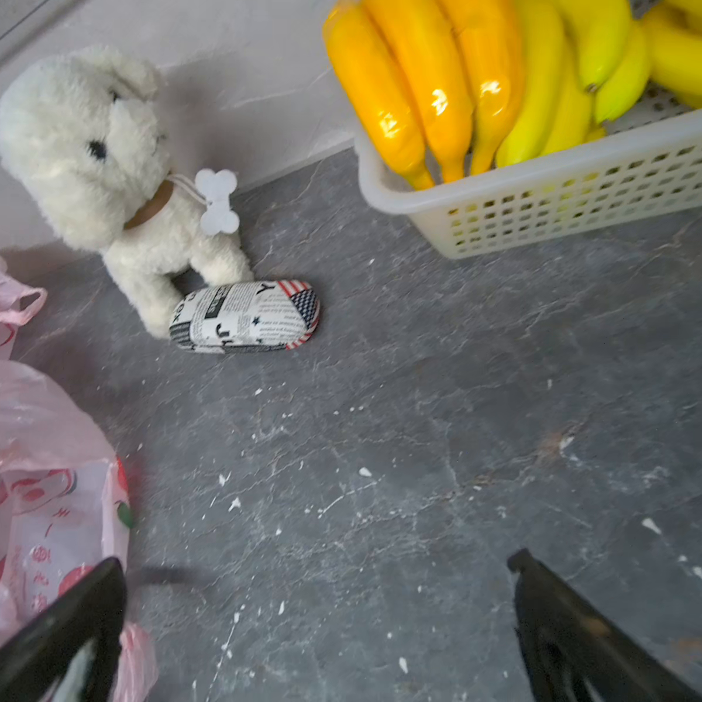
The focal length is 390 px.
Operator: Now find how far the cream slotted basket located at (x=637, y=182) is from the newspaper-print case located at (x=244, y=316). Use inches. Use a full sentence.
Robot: The distance of the newspaper-print case located at (x=244, y=316) from the cream slotted basket located at (x=637, y=182) is about 11.2 in.
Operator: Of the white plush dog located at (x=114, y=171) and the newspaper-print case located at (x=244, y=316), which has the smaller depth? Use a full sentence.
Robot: Comparing the white plush dog located at (x=114, y=171) and the newspaper-print case located at (x=244, y=316), the smaller distance from the camera belongs to the white plush dog.
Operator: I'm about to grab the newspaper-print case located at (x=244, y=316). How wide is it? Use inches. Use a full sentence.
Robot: For the newspaper-print case located at (x=244, y=316), the width is 2.5 in.
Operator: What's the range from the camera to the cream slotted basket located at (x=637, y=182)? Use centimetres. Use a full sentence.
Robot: Along the camera's viewing axis, the cream slotted basket located at (x=637, y=182) is 22.7 cm out.
